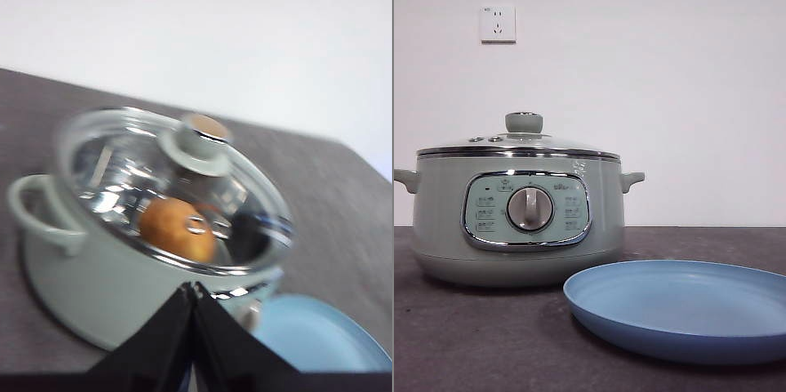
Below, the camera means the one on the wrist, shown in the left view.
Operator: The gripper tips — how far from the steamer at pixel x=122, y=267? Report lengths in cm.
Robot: Roughly 16.9 centimeters
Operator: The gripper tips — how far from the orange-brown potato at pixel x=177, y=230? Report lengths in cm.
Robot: Roughly 24.2 centimeters
